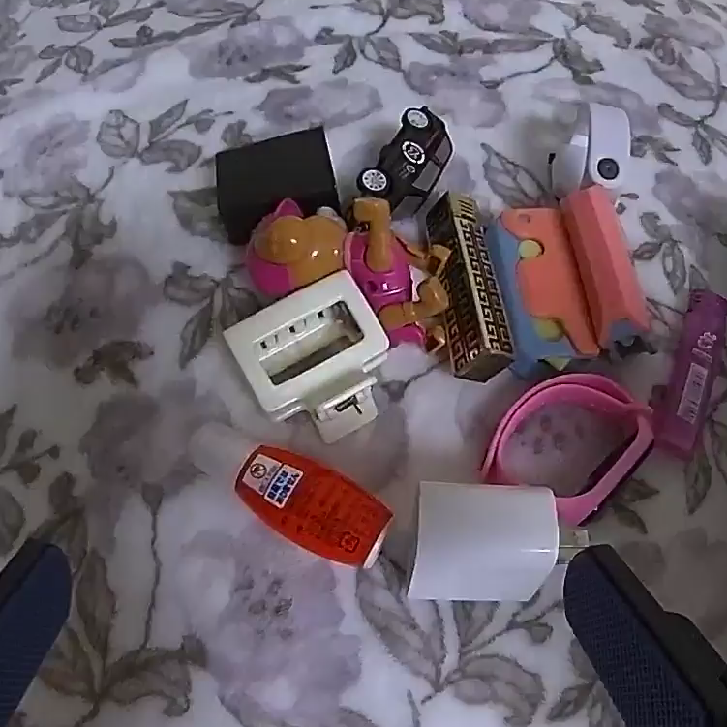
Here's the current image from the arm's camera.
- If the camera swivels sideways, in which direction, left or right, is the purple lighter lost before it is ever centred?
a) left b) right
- a
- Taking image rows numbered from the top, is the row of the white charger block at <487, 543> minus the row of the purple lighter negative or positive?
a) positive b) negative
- a
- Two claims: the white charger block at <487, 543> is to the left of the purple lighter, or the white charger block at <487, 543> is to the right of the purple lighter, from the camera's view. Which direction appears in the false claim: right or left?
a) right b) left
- a
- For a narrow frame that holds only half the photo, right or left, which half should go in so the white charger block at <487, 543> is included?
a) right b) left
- a
